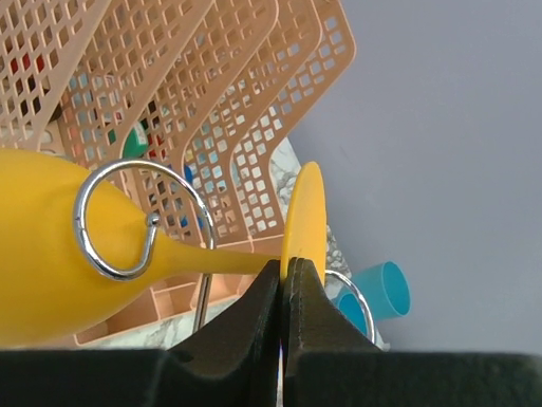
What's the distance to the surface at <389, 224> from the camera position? 35.0 inches.
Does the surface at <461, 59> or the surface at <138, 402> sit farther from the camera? I think the surface at <461, 59>.
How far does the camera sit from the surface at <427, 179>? Roughly 32.4 inches from the viewpoint.
